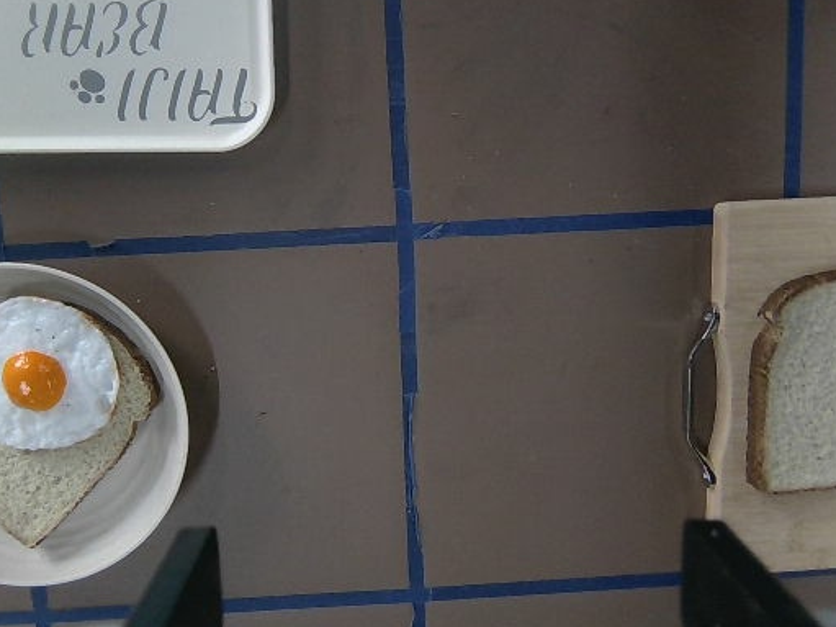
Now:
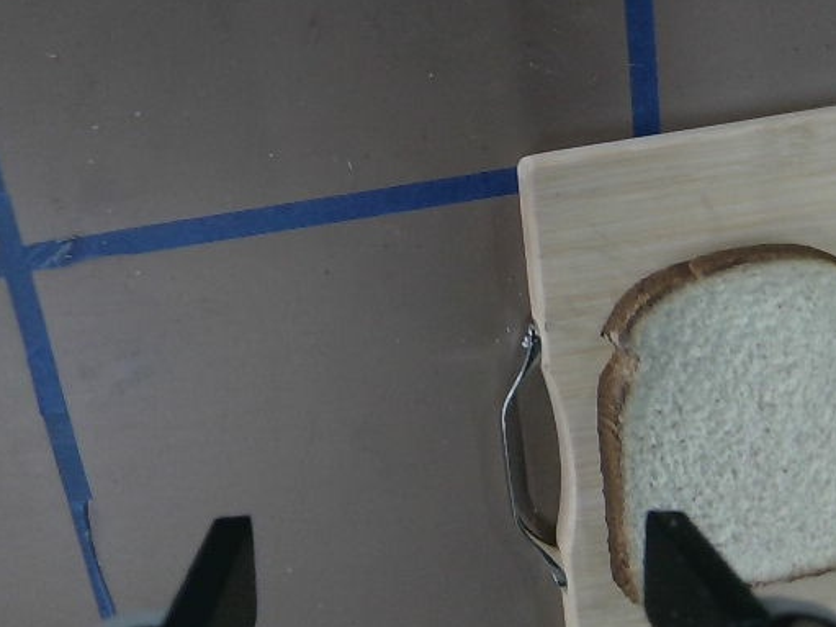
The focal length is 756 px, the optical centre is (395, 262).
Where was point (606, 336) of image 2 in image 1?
[761, 315]
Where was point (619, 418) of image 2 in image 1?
[768, 364]
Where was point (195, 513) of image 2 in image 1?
[480, 410]
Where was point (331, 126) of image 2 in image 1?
[607, 172]
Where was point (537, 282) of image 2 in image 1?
[723, 277]
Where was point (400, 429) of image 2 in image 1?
[619, 367]
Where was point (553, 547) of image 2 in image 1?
[706, 457]
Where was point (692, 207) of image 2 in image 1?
[818, 241]
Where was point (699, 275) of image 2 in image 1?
[823, 281]
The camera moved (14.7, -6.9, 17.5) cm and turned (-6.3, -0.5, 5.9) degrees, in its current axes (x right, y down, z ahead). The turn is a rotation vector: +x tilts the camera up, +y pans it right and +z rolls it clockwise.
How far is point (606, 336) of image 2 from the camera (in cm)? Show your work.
Same point in image 1: (761, 315)
Lens distortion: small
Without the rotation = (761, 315) rotated by (6.3, 0.5, -5.9) degrees = (769, 194)
Parallax in x = 769 - 606 = 163 px
Pixels from centre = 769 - 395 = 374 px
Depth = (focal length * move right - pixels from centre * move ahead) / parallax = (756 * 14.7 - 374 * 17.5) / 163 = (11113.2 - 6545) / 163 = 4568.2 / 163 = 28.0 cm
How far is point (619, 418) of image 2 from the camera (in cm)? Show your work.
Same point in image 1: (768, 364)
Lens distortion: small
Without the rotation = (768, 364) rotated by (6.3, 0.5, -5.9) degrees = (778, 242)
Parallax in y = 242 - 418 = -176 px
Pixels from centre = 242 - 262 = -20 px
Depth = (focal length * move down - pixels from centre * move ahead) / parallax = (756 * (-6.9) - (-20) * 17.5) / (-176) = (-5216.4 - (-350)) / (-176) = -4866.4 / (-176) = 27.6 cm
